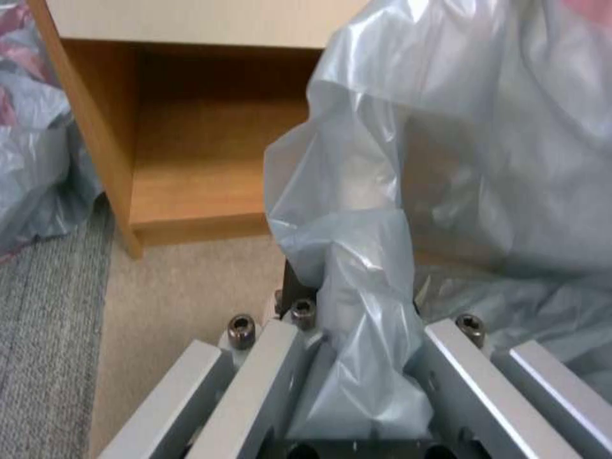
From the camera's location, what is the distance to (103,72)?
0.364 m

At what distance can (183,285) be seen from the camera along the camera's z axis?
18.69 inches

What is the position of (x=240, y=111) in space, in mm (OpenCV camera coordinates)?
(-120, -159, 568)

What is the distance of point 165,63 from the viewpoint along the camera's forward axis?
59.2cm

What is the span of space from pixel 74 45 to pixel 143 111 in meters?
0.242

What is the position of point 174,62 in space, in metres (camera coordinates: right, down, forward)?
(-0.254, -0.240, 0.599)

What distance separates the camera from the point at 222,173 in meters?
0.500

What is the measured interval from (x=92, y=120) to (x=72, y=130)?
0.532 ft

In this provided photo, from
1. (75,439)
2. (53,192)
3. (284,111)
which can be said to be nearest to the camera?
(75,439)

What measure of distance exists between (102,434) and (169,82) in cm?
43.4

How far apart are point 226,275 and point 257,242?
0.225 ft

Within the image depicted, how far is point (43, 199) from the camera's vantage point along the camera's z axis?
426mm

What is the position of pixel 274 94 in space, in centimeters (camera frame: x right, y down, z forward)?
(-6.2, -19.7, 60.8)

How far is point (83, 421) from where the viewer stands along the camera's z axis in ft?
1.255

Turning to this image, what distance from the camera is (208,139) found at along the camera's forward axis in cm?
52.5

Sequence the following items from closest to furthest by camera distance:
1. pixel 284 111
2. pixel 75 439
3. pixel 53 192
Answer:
pixel 75 439, pixel 53 192, pixel 284 111

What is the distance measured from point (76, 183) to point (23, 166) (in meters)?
0.088

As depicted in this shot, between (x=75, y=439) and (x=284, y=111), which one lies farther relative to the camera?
(x=284, y=111)

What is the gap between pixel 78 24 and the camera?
260mm

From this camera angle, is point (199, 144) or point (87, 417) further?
point (199, 144)

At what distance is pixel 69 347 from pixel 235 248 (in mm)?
244

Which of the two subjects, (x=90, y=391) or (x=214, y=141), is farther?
(x=214, y=141)

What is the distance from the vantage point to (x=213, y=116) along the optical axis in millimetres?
552
